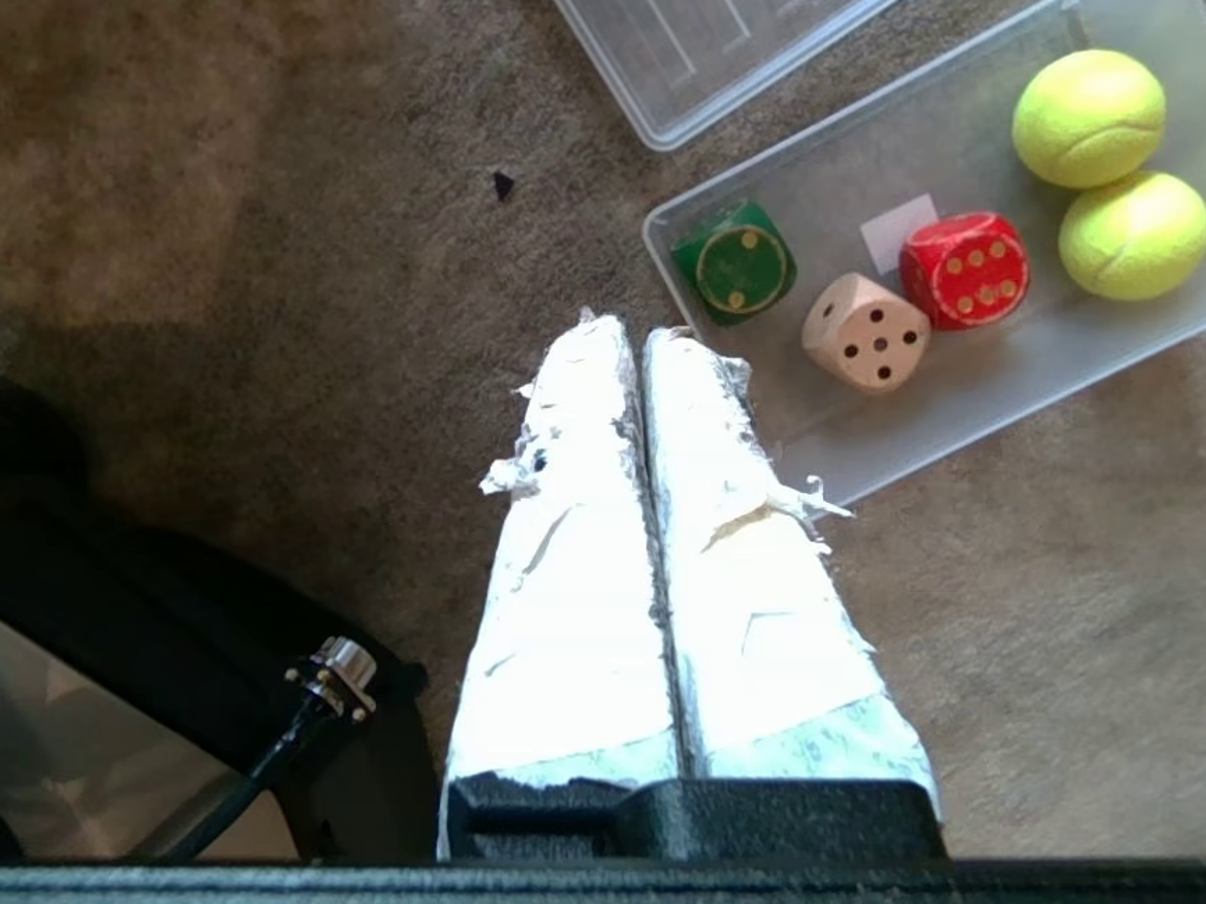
A grasp on the beige die seen at (866, 332) requires a jaw opening of about 6 cm.
From the viewpoint of this photo, the green die seen at (731, 261) is 45 cm away.
The scene depth at the beige die seen at (866, 332) is 46 cm.
The distance between the lens and the red die seen at (964, 268) is 45 cm.
The actual distance between the beige die seen at (866, 332) and the green die seen at (731, 261) is close to 8 cm.
